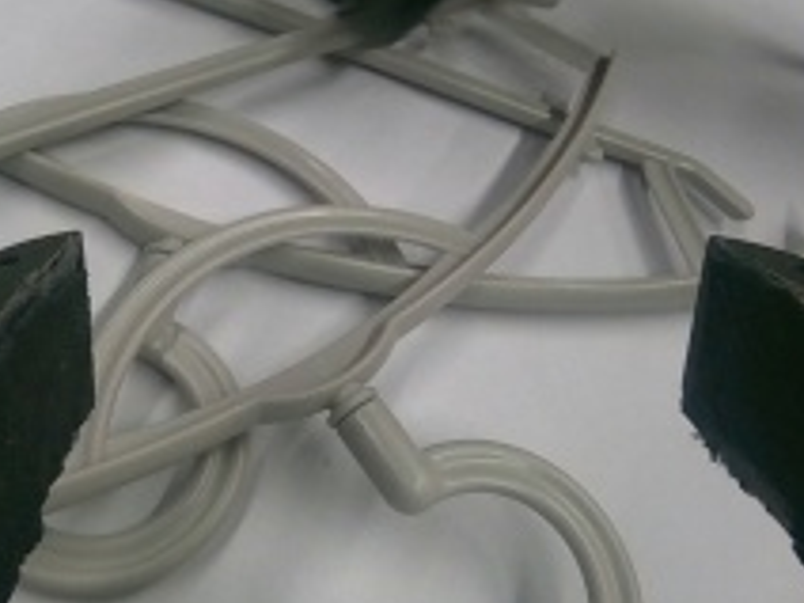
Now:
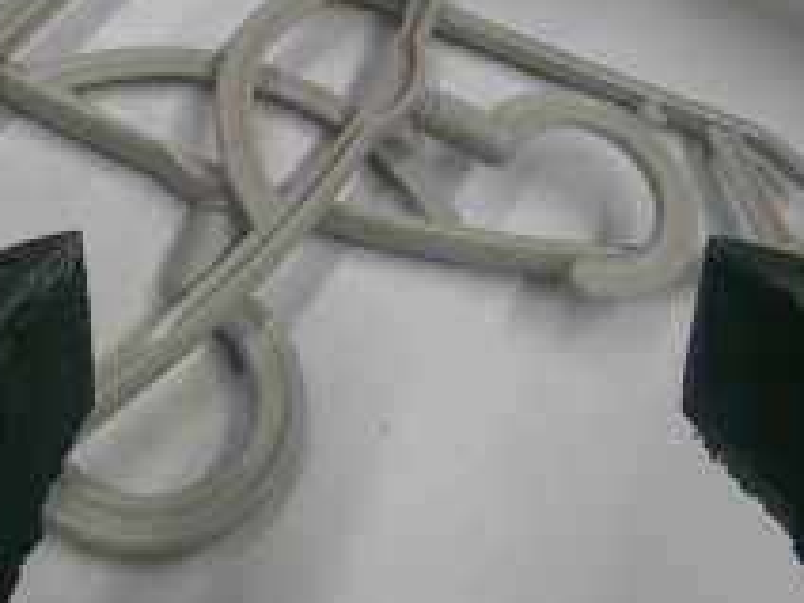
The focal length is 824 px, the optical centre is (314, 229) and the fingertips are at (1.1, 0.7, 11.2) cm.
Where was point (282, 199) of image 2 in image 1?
[231, 238]
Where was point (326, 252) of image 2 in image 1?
[277, 291]
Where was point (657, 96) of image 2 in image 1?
[594, 132]
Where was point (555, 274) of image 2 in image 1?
[490, 305]
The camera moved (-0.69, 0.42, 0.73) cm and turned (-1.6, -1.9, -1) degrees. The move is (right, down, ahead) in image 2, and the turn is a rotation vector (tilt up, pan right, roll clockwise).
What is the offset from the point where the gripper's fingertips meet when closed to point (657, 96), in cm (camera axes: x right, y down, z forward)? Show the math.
In image 1: (594, 132)
Lens distortion: small
Without the rotation = (594, 132) rotated by (1.6, 1.9, 1) degrees = (628, 113)
Parallax in x = 628 - 657 = -29 px
Pixels from centre = 628 - 314 = 314 px
Depth = (focal length * move right - pixels from centre * move ahead) / parallax = (824 * (-0.69) - 314 * 0.73) / (-29) = (-568.56 - 229.22) / (-29) = -797.78 / (-29) = 27.5 cm
Right of the camera = (x - centre x) * depth / focal length = (657 - 314) * 27.5 / 824 = 11.4 cm
Down from the camera = (y - centre y) * depth / focal length = (96 - 229) * 27.5 / 824 = -4.4 cm
From the fingertips = (right, down, depth) - fingertips = (11.4, -4.4, 27.5) - (1.1, 0.7, 11.2) = (10.3, -5.1, 16.3) cm
Between the fingers? no
